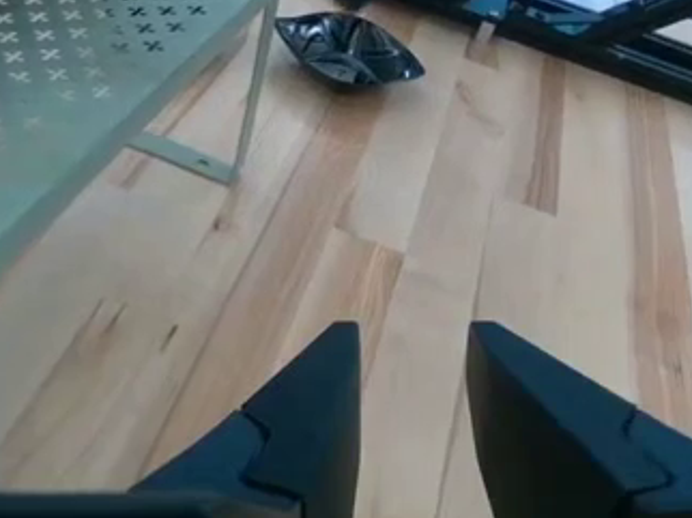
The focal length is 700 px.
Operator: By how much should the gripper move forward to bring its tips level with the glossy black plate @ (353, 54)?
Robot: 16.3 inches
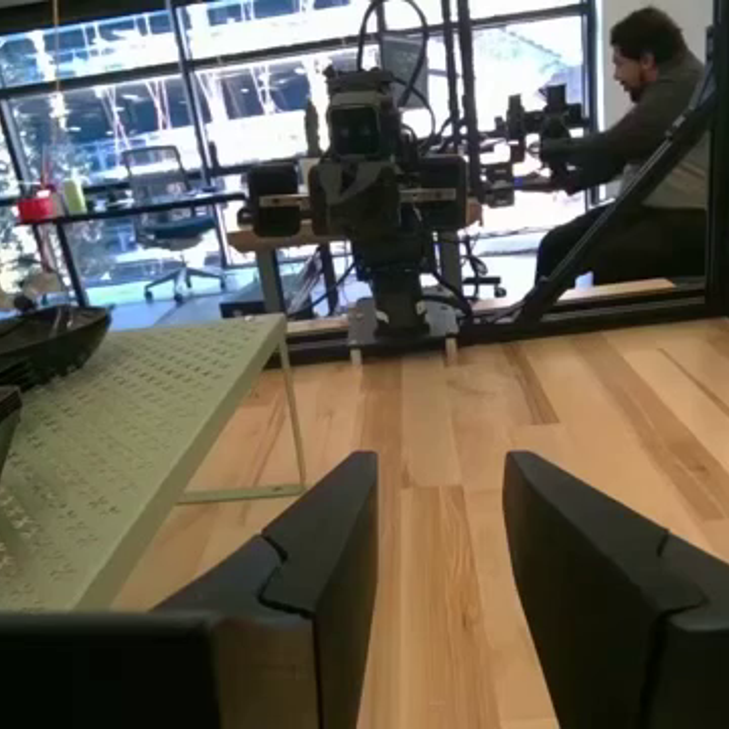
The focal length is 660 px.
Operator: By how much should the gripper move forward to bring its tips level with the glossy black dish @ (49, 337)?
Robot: 9.8 inches
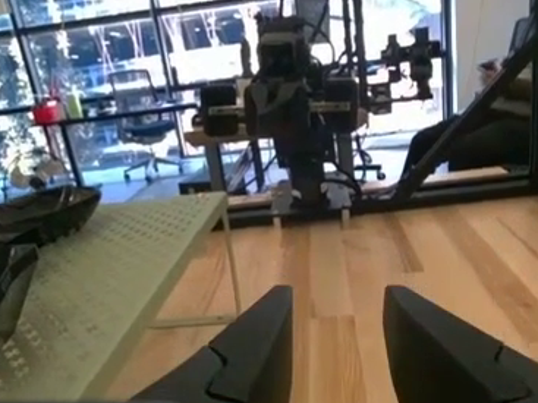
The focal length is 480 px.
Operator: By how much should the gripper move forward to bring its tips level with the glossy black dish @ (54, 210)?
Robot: 9.7 inches
